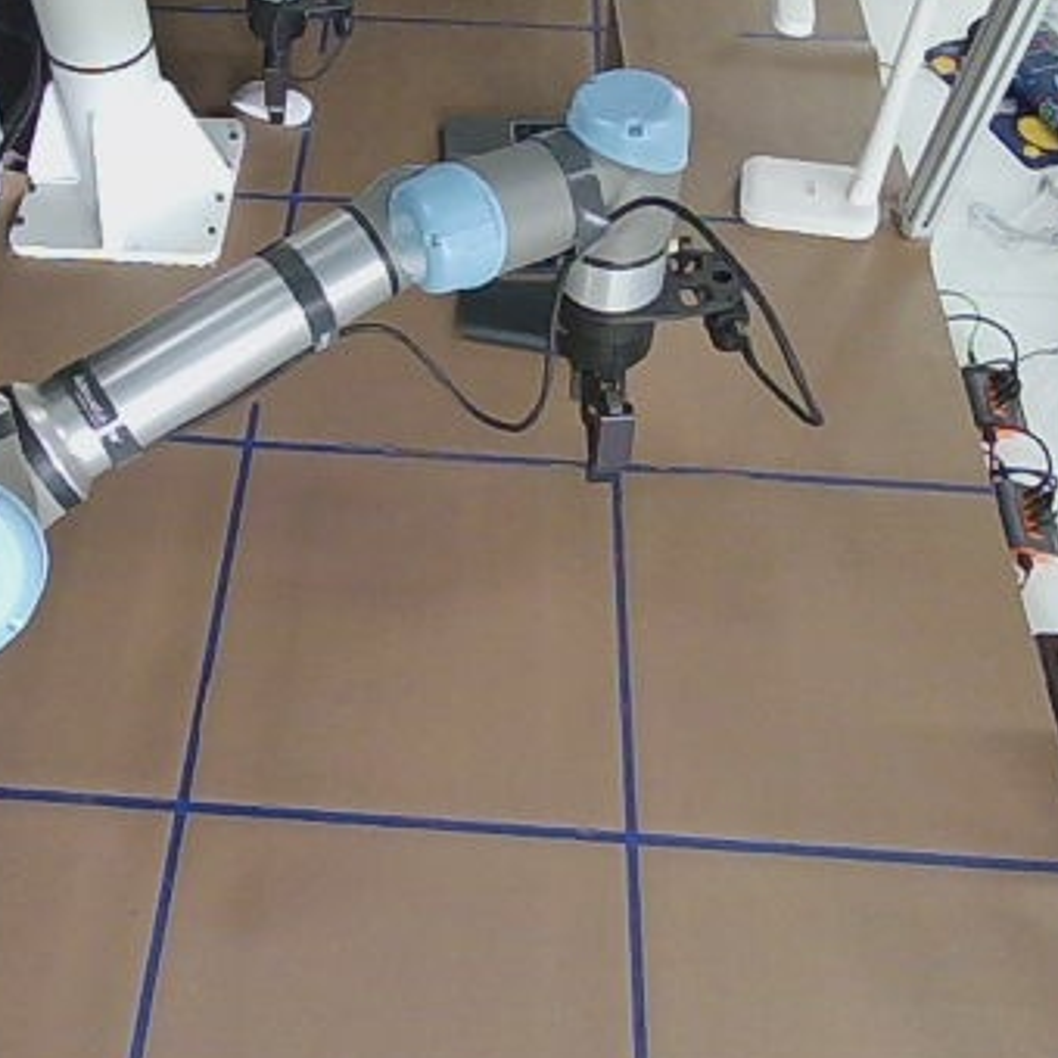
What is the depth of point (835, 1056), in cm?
91.0
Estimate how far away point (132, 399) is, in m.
0.775
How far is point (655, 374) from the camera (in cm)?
131.2
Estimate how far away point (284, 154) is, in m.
1.533
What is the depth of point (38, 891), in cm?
98.3
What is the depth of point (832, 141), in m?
1.554
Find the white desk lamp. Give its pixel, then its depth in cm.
(770, 191), 145.8 cm
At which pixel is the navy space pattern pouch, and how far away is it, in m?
(1053, 104), 1.723 m
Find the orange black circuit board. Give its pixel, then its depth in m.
(994, 390), 1.380 m
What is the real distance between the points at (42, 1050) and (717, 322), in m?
0.768
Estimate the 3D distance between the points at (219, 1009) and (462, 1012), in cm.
19.6
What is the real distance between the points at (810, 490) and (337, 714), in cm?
55.7
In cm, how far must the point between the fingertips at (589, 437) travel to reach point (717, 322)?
17.2
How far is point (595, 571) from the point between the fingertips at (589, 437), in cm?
23.7
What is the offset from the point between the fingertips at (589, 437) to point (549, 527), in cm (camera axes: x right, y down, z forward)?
-0.4, 8.4, 22.8
